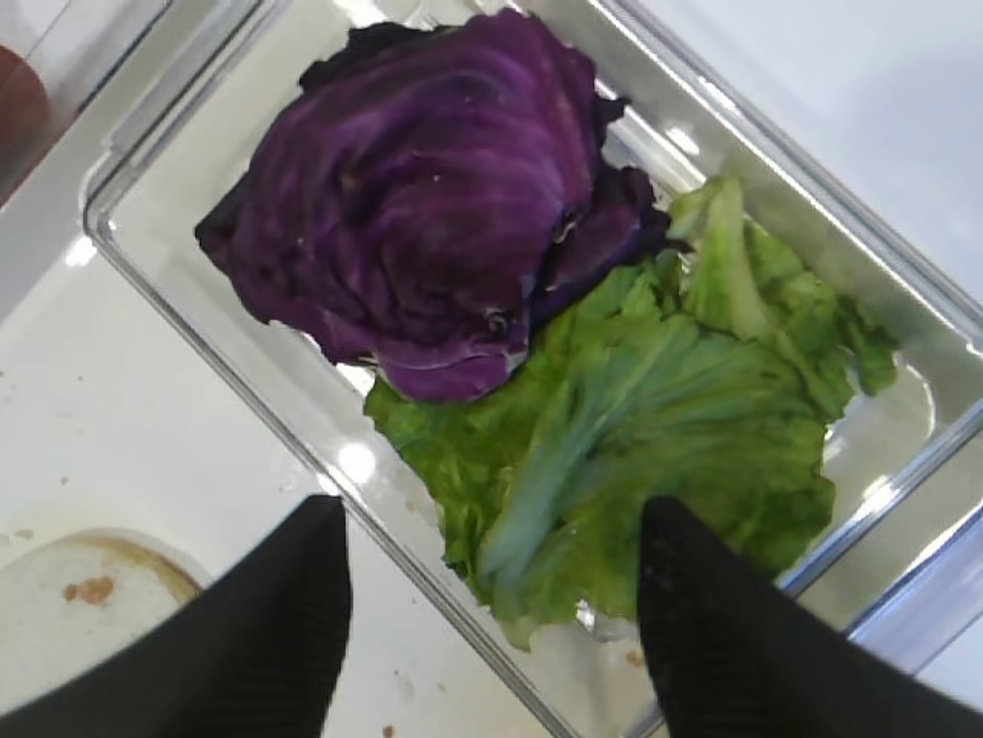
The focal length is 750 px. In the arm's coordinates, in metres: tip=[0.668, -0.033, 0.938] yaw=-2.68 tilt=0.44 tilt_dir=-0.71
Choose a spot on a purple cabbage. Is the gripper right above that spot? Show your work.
Purple cabbage: pixel (432, 202)
Where the gripper would land: (543, 483)
Offset right in the picture ≈ -0.029 m
Offset up in the picture ≈ 0.072 m
Picture right, in the arm's axes = (cos(yaw), sin(yaw)) = (cos(-2.68), sin(-2.68)) = (-0.895, -0.445)
Picture up, in the arm's axes = (-sin(yaw), cos(yaw)) = (0.445, -0.895)
Move = offset right × picture right + offset up × picture up = -0.029 × (-0.895, -0.445) + 0.072 × (0.445, -0.895) = (0.058, -0.052) m
Target = tip + move = (0.668, -0.033) + (0.058, -0.052) = (0.726, -0.085) m
Distance to move = √(0.058² + (-0.052)²) = 0.078 m
Lined up (within 0.02 m)? 0.078 ≥ 0.02, so no
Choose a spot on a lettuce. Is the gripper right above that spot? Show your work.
Lettuce: pixel (645, 432)
Where the gripper would land: (543, 483)
Offset right in the picture ≈ 0.026 m
Offset up in the picture ≈ 0.013 m
Picture right, in the arm's axes = (cos(yaw), sin(yaw)) = (cos(-2.68), sin(-2.68)) = (-0.895, -0.445)
Picture up, in the arm's axes = (-sin(yaw), cos(yaw)) = (0.445, -0.895)
Move = offset right × picture right + offset up × picture up = 0.026 × (-0.895, -0.445) + 0.013 × (0.445, -0.895) = (-0.017, -0.023) m
Target = tip + move = (0.668, -0.033) + (-0.017, -0.023) = (0.651, -0.056) m
Distance to move = √((-0.017)² + (-0.023)²) = 0.029 m
Lined up (within 0.02 m)? 0.029 ≥ 0.02, so no
